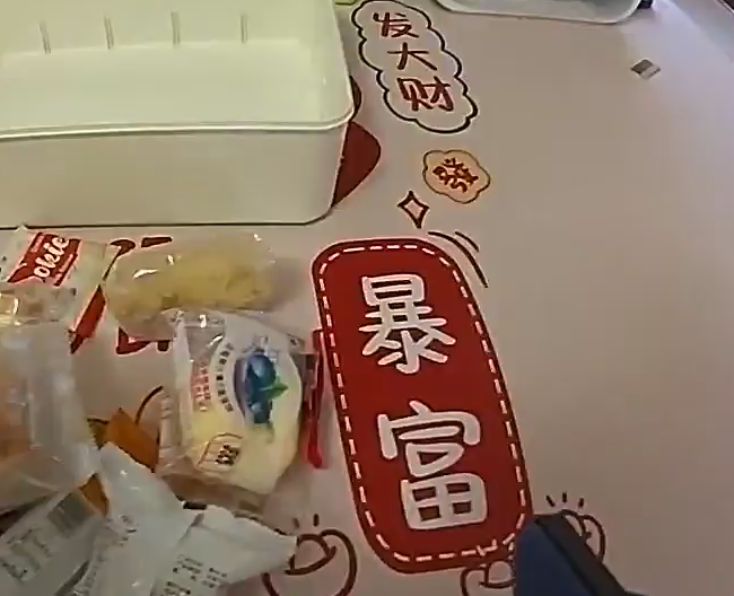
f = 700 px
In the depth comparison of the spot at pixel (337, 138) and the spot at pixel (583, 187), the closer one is the spot at pixel (337, 138).
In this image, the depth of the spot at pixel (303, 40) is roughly 56.8 cm.
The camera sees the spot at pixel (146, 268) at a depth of 34.1 cm.
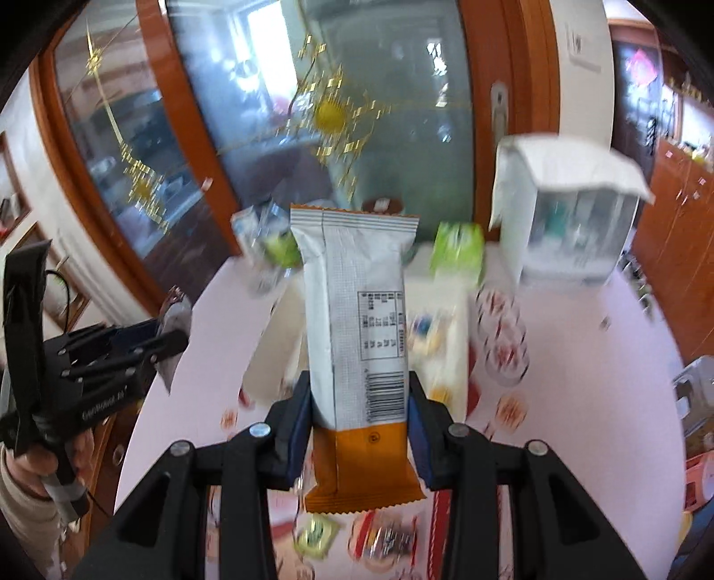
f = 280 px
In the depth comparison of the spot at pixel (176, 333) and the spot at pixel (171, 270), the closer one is the spot at pixel (176, 333).
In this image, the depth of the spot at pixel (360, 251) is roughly 10.5 cm.
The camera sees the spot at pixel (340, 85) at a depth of 40.9 cm.
